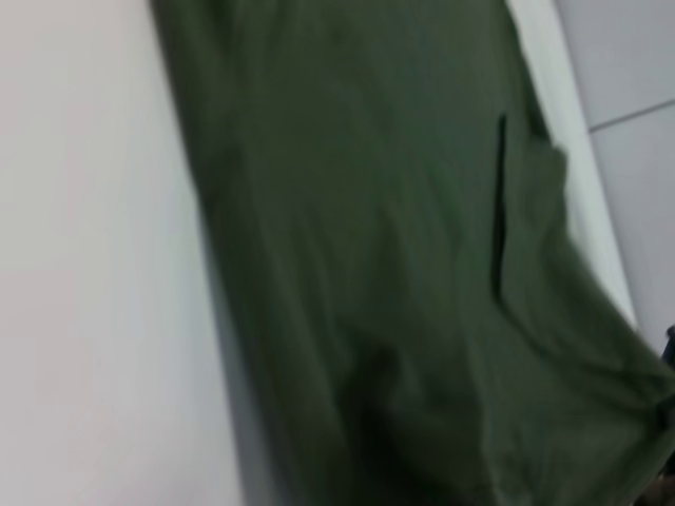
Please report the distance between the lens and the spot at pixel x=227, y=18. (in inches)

9.2in.

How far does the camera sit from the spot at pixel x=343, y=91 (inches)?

11.8in.

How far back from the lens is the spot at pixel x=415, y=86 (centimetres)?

37.2cm.

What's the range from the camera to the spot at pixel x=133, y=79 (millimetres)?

191mm.

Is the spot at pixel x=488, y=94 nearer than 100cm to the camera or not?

Yes.

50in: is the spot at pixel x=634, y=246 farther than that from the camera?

No.

